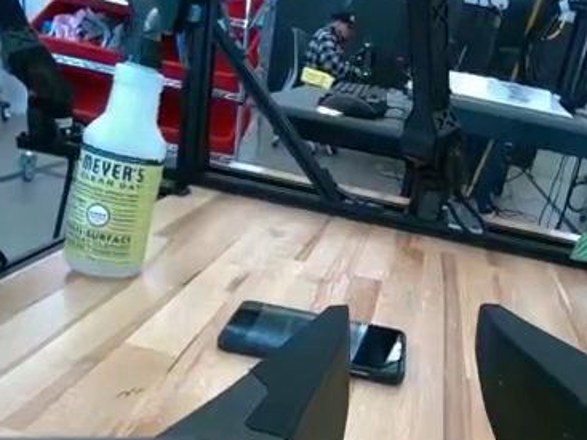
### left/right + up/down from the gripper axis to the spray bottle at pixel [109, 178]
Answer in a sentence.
To line the gripper up with the spray bottle at pixel [109, 178] in its own frame, it should move 0.232 metres to the left and 0.048 metres down.

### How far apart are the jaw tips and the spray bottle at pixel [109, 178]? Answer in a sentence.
The Euclidean distance from the gripper fingertips to the spray bottle at pixel [109, 178] is 0.409 metres.

